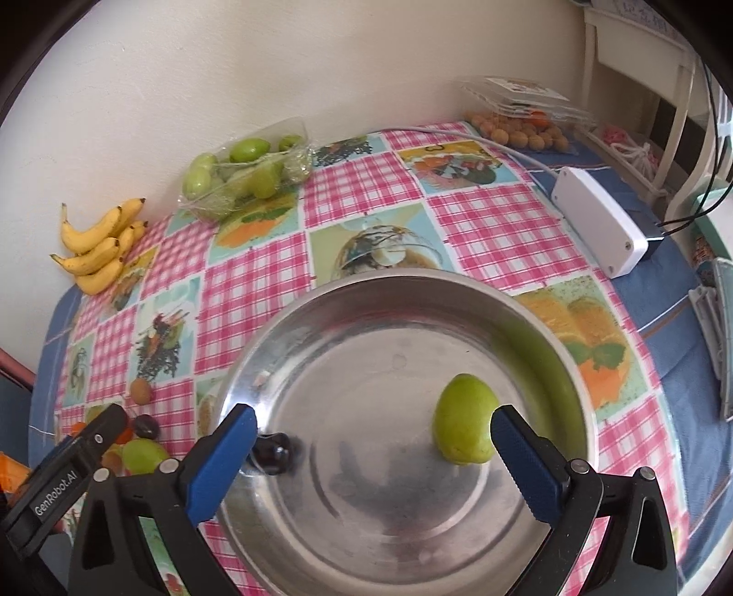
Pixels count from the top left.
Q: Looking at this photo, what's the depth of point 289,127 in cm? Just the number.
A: 32.4
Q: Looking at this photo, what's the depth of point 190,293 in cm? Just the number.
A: 26.3
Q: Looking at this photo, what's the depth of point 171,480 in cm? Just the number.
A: 5.6
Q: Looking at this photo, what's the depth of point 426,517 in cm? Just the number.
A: 14.0
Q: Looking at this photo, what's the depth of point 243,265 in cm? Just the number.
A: 26.3
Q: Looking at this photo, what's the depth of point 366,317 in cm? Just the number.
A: 20.0
